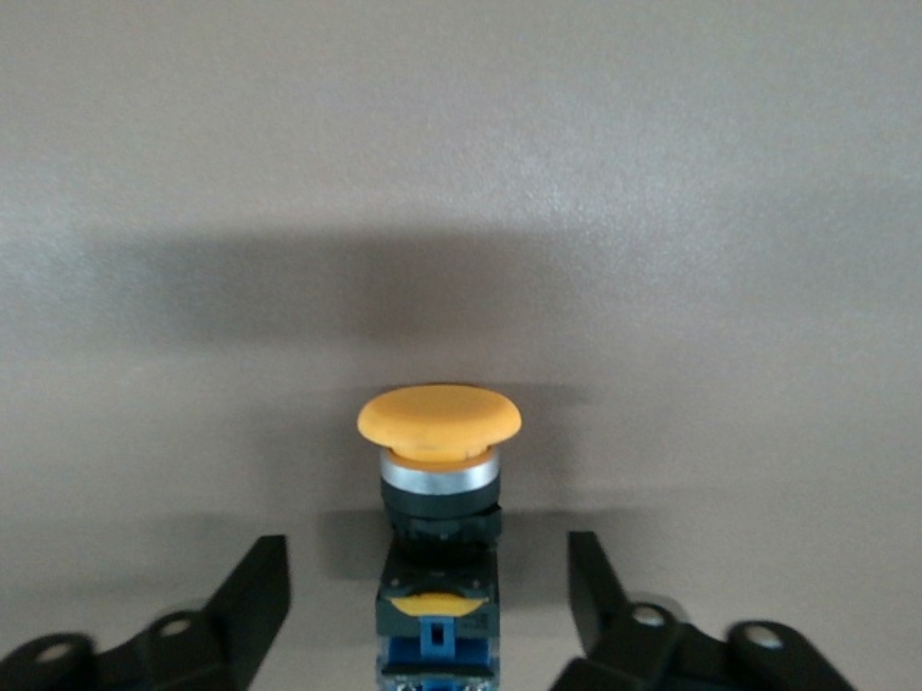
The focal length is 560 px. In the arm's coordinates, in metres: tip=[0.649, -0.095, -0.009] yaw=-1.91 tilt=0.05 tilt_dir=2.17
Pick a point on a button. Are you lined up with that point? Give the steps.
Button: pixel (440, 418)
Where the gripper would land: (427, 550)
Offset right in the image ≈ 0.006 m
Offset up in the image ≈ 0.048 m
Image right, in the arm's axes = (cos(yaw), sin(yaw)) = (cos(-1.91), sin(-1.91)) = (-0.333, -0.943)
Image up, in the arm's axes = (-sin(yaw), cos(yaw)) = (0.943, -0.333)
Move = offset right × image right + offset up × image up = 0.006 × (-0.333, -0.943) + 0.048 × (0.943, -0.333) = (0.043, -0.022) m
New position = tip + move = (0.649, -0.095) + (0.043, -0.022) = (0.692, -0.117) m
Length of the move = √(0.043² + (-0.022)²) = 0.048 m
Lined up (within 0.02 m)? 0.048 ≥ 0.02, so no
